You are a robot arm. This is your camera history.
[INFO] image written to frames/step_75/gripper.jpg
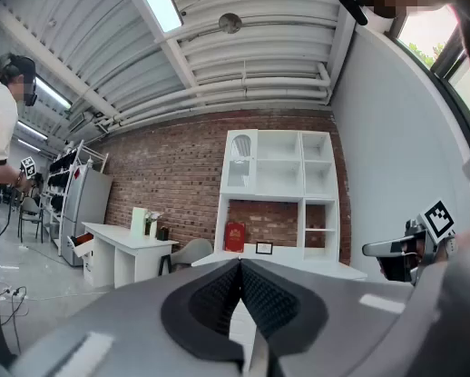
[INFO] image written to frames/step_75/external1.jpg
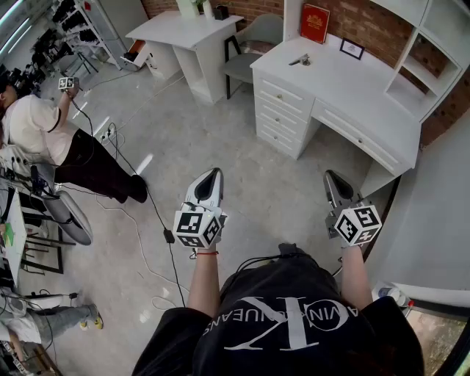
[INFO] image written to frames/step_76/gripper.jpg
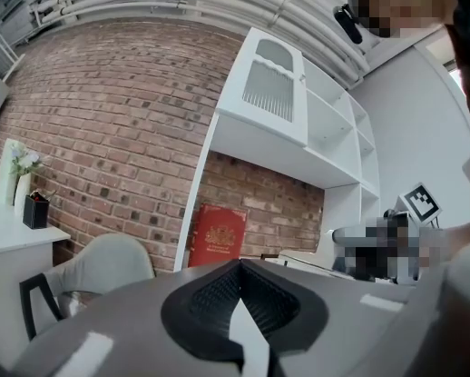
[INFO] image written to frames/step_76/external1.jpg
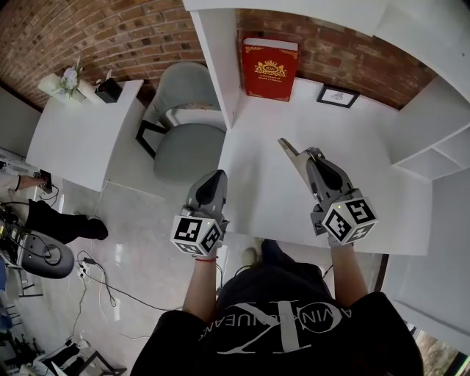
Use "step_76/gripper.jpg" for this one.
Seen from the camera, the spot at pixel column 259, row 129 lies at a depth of 1.3 ft.
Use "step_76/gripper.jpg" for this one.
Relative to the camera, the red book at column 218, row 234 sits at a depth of 1.6 ft.
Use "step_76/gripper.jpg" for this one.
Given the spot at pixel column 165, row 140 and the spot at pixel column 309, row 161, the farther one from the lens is the spot at pixel column 165, row 140.
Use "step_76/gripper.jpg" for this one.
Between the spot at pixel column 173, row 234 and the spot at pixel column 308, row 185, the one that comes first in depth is the spot at pixel column 173, row 234.
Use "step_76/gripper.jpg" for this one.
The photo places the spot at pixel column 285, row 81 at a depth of 1.5 ft.
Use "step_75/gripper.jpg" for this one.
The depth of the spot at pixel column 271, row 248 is 3.9 ft.
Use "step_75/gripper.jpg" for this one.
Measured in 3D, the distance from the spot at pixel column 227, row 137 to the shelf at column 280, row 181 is 2.3 ft.
